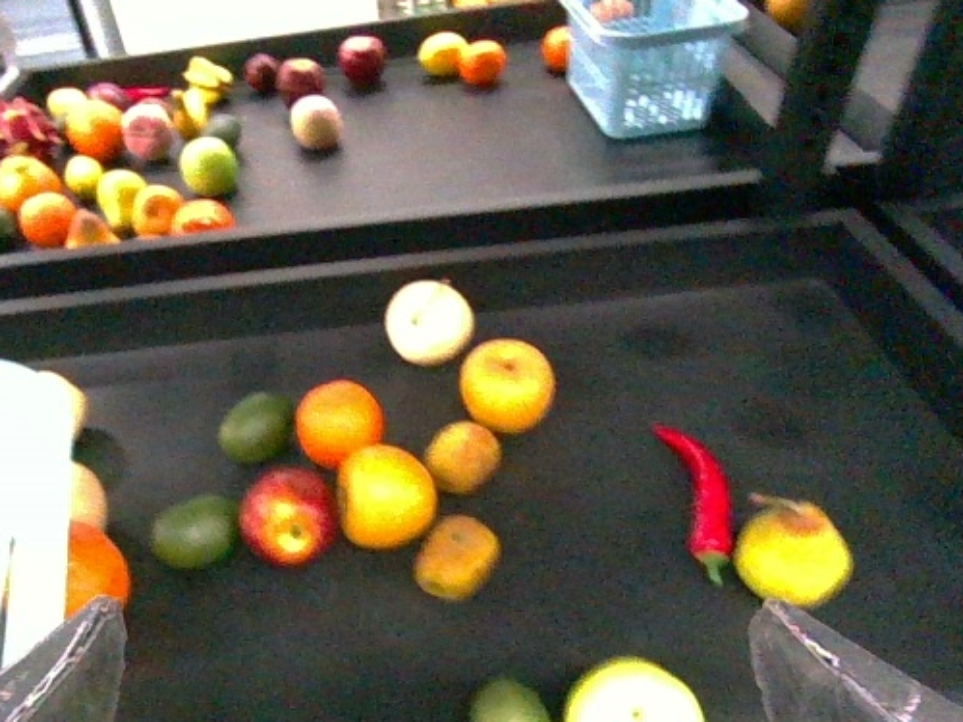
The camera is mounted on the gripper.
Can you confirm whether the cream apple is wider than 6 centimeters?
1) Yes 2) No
1

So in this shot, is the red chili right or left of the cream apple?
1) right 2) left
1

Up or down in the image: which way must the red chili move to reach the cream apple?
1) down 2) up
2

